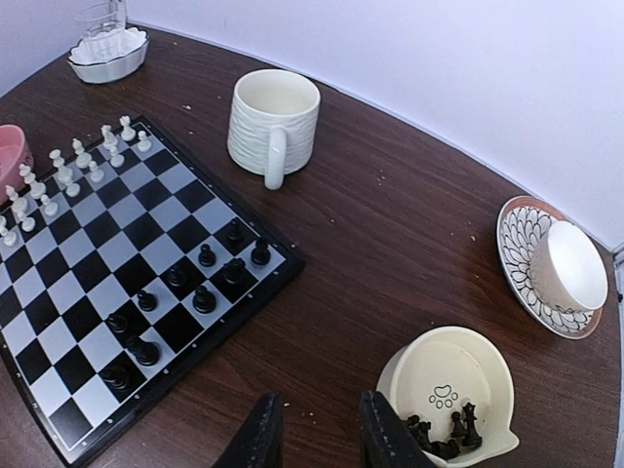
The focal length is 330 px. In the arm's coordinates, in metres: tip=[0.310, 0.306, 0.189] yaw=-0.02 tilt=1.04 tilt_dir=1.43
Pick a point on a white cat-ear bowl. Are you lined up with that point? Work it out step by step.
White cat-ear bowl: at (451, 368)
Going straight down, the gripper lands at: (282, 424)
Gap right in the picture ~ 0.155 m
Gap up in the picture ~ 0.043 m
Picture right, in the arm's axes = (cos(yaw), sin(yaw)) = (cos(-0.02), sin(-0.02)) = (1.000, -0.020)
Picture up, in the arm's axes = (-sin(yaw), cos(yaw)) = (0.020, 1.000)
Move = gap right * picture right + gap up * picture up = 0.155 * (1.000, -0.020) + 0.043 * (0.020, 1.000) = (0.156, 0.040) m
Goal = tip + move = (0.310, 0.306) + (0.156, 0.040) = (0.466, 0.346) m
Distance to move = sqrt(0.156**2 + 0.040**2) = 0.161 m
Lined up (within 0.02 m)? 0.161 >= 0.02, so no
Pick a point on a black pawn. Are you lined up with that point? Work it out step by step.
Black pawn: at (205, 301)
Going straight down, the gripper lands at: (282, 424)
Gap right in the picture ~ -0.068 m
Gap up in the picture ~ 0.093 m
Picture right, in the arm's axes = (cos(yaw), sin(yaw)) = (cos(-0.02), sin(-0.02)) = (1.000, -0.020)
Picture up, in the arm's axes = (-sin(yaw), cos(yaw)) = (0.020, 1.000)
Move = gap right * picture right + gap up * picture up = -0.068 * (1.000, -0.020) + 0.093 * (0.020, 1.000) = (-0.066, 0.094) m
Goal = tip + move = (0.310, 0.306) + (-0.066, 0.094) = (0.244, 0.400) m
Distance to move = sqrt((-0.066)**2 + 0.094**2) = 0.115 m
Lined up (within 0.02 m)? 0.115 >= 0.02, so no
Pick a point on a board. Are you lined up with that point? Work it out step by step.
Board: at (113, 239)
Going straight down, the gripper lands at: (282, 424)
Gap right in the picture ~ -0.168 m
Gap up in the picture ~ 0.143 m
Picture right, in the arm's axes = (cos(yaw), sin(yaw)) = (cos(-0.02), sin(-0.02)) = (1.000, -0.020)
Picture up, in the arm's axes = (-sin(yaw), cos(yaw)) = (0.020, 1.000)
Move = gap right * picture right + gap up * picture up = -0.168 * (1.000, -0.020) + 0.143 * (0.020, 1.000) = (-0.165, 0.146) m
Goal = tip + move = (0.310, 0.306) + (-0.165, 0.146) = (0.145, 0.452) m
Distance to move = sqrt((-0.165)**2 + 0.146**2) = 0.220 m
Lined up (within 0.02 m)? 0.220 >= 0.02, so no
